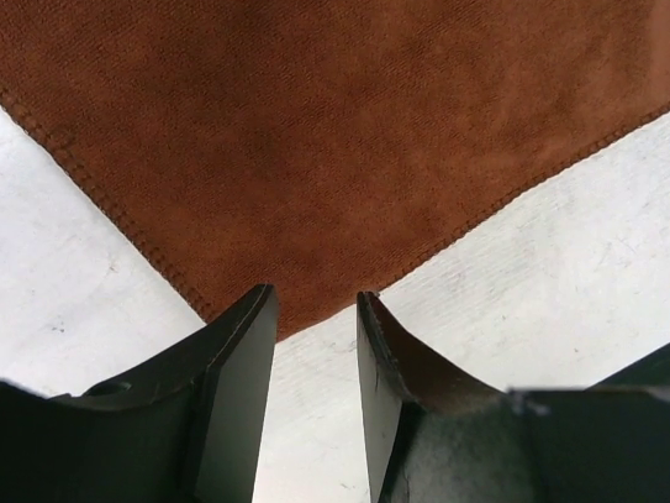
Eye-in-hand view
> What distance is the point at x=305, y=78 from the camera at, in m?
0.171 m
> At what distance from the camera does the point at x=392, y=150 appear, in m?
0.192 m
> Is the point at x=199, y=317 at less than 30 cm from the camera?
Yes
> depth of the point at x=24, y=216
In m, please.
0.175 m
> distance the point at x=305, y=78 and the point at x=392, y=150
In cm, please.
4.5 cm
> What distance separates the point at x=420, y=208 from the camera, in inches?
8.2 in
